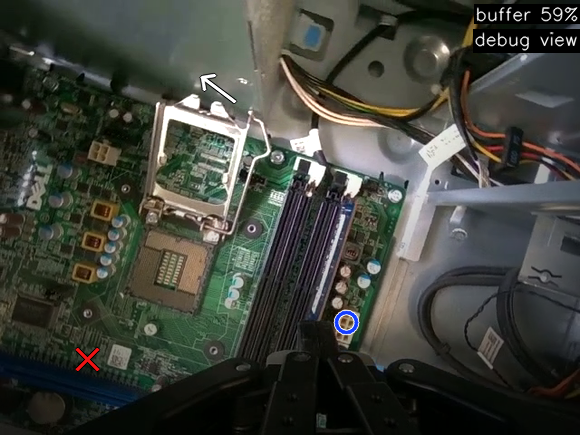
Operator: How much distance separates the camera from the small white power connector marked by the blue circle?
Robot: Around 0.201 m.
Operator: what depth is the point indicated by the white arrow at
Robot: Around 0.148 m.
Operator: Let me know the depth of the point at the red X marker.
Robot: Around 0.205 m.
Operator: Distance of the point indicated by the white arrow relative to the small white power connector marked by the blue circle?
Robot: Around 0.145 m.
